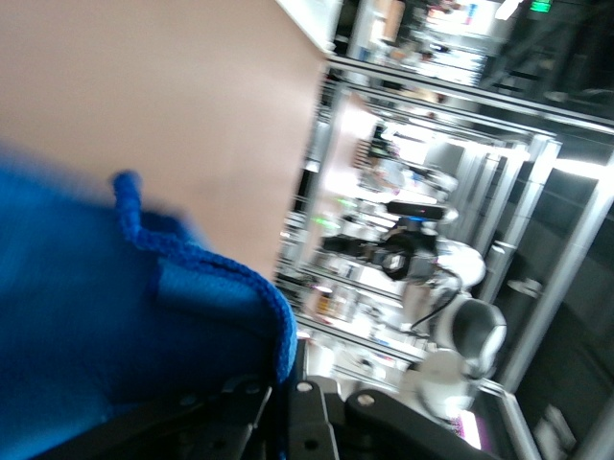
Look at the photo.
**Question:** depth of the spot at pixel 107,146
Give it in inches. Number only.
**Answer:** 20.4

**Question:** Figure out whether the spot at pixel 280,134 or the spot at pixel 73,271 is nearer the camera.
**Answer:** spot at pixel 73,271

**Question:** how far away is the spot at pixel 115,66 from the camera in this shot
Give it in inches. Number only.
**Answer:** 19.4

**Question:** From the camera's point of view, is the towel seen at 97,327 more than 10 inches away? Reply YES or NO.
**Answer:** NO.

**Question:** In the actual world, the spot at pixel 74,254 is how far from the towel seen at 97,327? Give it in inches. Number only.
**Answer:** 1.3

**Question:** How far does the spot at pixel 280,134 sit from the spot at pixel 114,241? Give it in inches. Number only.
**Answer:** 44.0

